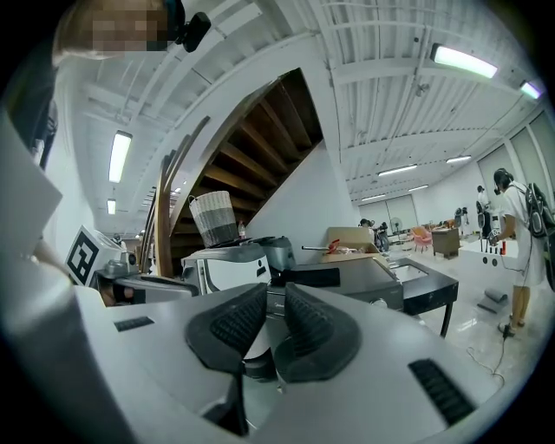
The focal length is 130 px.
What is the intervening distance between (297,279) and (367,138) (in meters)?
2.757

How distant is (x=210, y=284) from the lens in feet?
2.657

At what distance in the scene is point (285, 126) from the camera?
4.696 ft

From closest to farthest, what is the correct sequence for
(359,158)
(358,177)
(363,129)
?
(363,129) → (359,158) → (358,177)

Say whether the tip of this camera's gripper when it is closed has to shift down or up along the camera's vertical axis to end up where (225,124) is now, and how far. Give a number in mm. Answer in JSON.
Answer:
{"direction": "up", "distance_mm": 914}

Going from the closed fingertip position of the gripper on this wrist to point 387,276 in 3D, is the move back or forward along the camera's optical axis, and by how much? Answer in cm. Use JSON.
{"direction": "forward", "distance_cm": 33.2}

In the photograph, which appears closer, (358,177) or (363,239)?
(363,239)

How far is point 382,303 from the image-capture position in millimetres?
335

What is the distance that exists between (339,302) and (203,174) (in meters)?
1.365

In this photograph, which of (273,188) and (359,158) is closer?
(273,188)

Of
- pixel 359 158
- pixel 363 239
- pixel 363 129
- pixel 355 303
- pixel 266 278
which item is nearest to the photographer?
pixel 355 303

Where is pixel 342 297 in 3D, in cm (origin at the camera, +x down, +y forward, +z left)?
(5.2, 7.5, -4.3)

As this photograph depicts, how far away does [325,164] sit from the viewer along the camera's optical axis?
6.285 feet

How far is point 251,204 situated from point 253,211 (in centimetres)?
12.4

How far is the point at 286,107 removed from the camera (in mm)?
1162

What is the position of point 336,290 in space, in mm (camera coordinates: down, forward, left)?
(275, 447, -227)

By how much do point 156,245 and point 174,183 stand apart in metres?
0.927

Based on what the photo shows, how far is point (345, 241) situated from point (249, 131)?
1.694 metres

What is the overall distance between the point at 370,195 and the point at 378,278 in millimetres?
5748

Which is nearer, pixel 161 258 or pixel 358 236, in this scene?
pixel 161 258

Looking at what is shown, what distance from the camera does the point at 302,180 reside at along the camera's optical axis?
2.002m

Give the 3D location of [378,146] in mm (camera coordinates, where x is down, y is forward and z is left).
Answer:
(-1500, 2066, -2036)

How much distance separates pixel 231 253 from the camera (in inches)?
34.24

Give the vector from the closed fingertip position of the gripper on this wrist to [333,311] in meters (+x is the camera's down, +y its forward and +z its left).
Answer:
(0.001, -0.042, -0.039)

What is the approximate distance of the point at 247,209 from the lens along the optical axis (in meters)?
2.011

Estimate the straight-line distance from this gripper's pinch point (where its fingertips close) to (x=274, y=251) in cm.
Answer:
143.3

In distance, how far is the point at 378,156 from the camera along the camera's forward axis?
2.546 metres
